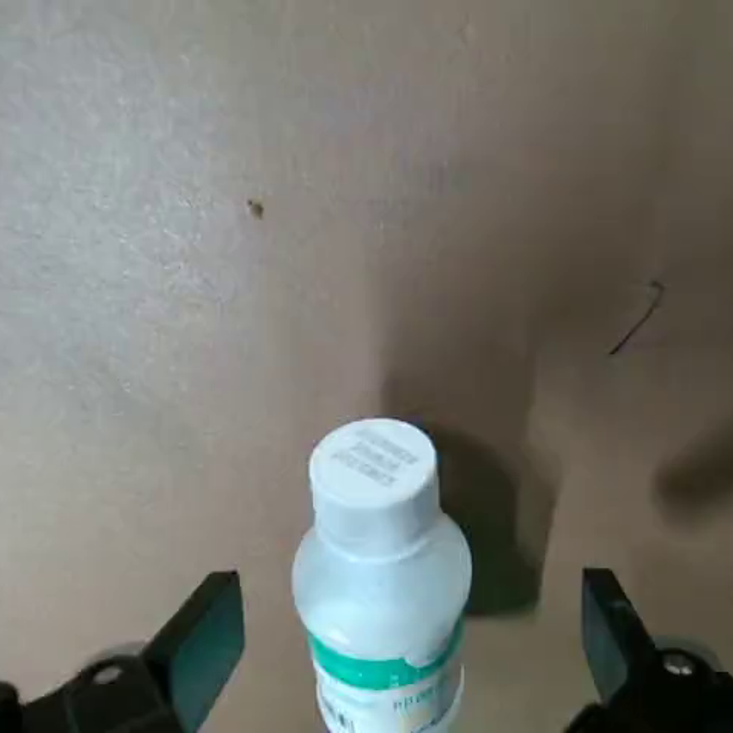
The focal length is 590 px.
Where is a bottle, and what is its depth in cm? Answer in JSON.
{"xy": [379, 597], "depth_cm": 13.5}
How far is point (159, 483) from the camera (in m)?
0.176
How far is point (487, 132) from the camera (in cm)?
10.9
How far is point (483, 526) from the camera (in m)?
0.172
